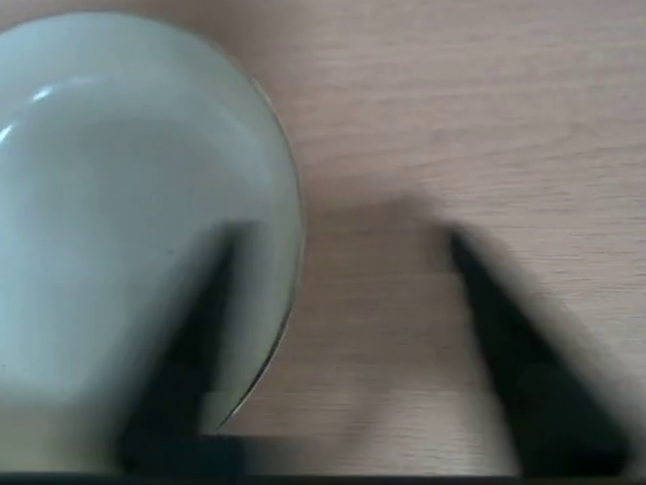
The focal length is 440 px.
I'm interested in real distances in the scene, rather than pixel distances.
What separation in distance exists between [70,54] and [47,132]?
29 mm

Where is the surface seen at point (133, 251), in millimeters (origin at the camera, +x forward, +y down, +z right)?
(155, 3, -67)

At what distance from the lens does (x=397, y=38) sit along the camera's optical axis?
0.509ft

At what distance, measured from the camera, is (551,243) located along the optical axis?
0.144 meters

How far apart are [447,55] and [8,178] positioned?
16.1 centimetres

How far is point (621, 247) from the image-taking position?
0.142 metres

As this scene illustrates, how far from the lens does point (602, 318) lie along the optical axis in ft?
0.461

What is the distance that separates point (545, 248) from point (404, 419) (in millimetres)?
72

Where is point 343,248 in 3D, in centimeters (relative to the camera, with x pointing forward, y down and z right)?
(15.1, 0.2, 0.7)

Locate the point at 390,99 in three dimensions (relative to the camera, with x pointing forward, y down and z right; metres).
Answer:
(0.154, -0.050, 0.024)

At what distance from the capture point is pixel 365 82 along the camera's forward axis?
155mm

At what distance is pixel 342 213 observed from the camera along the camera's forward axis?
0.499 feet

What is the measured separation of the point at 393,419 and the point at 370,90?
11.2 cm

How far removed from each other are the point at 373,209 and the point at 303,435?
80 millimetres

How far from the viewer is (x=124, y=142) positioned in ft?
0.508

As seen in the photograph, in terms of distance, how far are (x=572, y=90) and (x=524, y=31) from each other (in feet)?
0.085

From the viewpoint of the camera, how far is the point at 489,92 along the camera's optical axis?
0.150 m

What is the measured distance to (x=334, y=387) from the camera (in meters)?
0.149
